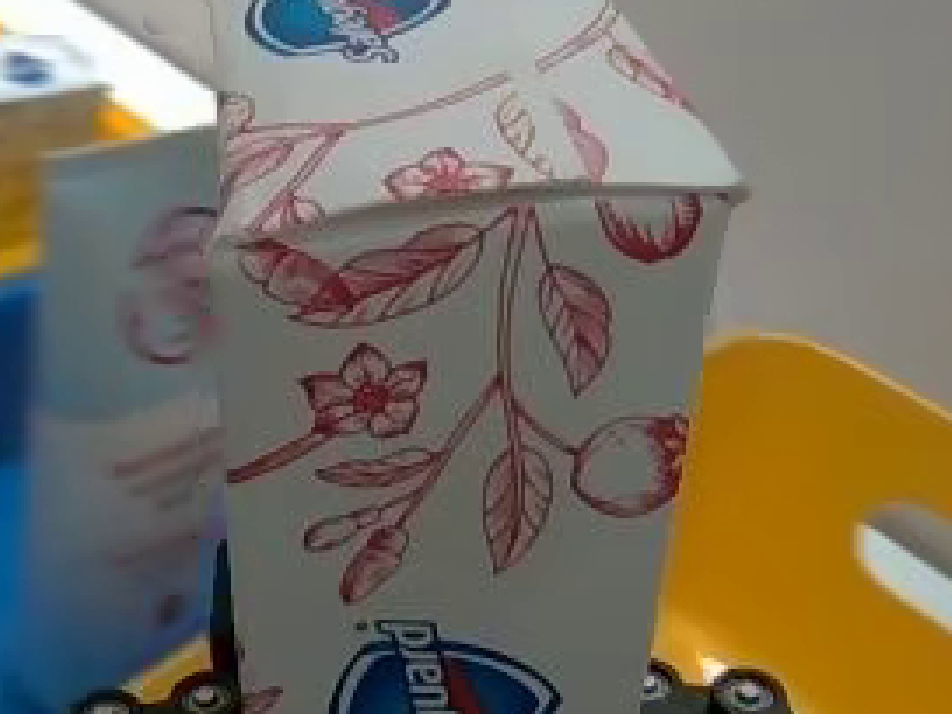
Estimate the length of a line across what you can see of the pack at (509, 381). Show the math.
Actual size ≈ 3.6 cm
Endpoints: (219, 389), (699, 376)
Apparent size = sqrt((699 - 219)^2 + (389 - 376)^2) = 480 px
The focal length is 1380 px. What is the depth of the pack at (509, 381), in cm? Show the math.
Distance from the camera = focal length * actual size / apparent size = 1380 * 3.6 / 480 = 10.3 cm
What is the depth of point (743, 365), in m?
0.361
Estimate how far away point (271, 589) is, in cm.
11.1
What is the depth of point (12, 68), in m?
0.448
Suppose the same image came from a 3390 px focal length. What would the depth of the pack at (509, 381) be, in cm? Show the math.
Distance from the camera = focal length * actual size / apparent size = 3390 * 3.6 / 480 = 25.4 cm
